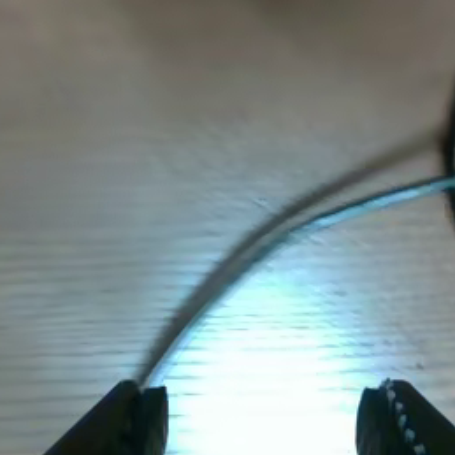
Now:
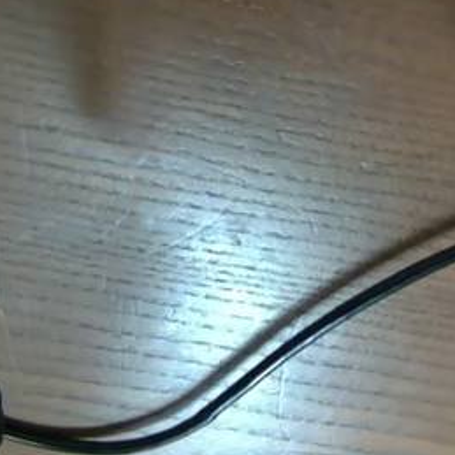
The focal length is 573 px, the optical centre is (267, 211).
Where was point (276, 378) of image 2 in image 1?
hidden
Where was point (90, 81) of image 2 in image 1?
out of view
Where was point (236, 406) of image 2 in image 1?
hidden
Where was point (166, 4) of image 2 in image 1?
out of view
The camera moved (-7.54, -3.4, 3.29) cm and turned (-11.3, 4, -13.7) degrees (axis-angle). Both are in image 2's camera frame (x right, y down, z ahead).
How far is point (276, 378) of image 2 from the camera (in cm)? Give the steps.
In image 1: hidden, so can't triangulate
Depth ≈ 18.5 cm
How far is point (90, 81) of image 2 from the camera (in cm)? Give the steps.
In image 1: out of view, so can't triangulate
Depth ≈ 14.0 cm
